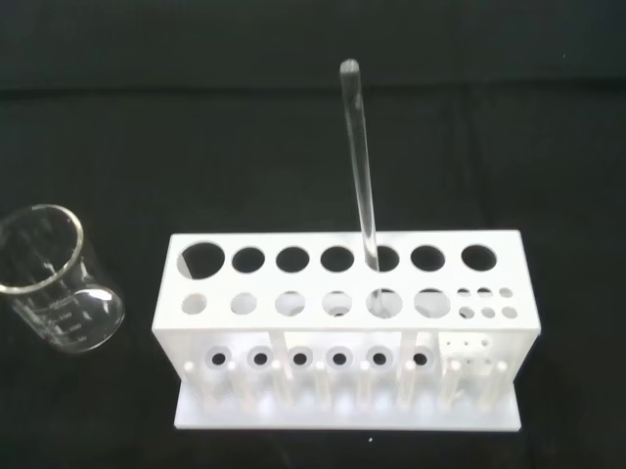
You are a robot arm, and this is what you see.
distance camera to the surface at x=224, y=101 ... 600mm
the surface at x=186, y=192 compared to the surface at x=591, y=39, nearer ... the surface at x=186, y=192
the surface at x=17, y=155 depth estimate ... 567mm
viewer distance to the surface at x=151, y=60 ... 642mm
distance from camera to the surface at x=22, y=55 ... 656mm
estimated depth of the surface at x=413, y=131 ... 564mm
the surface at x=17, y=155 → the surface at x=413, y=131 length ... 373mm
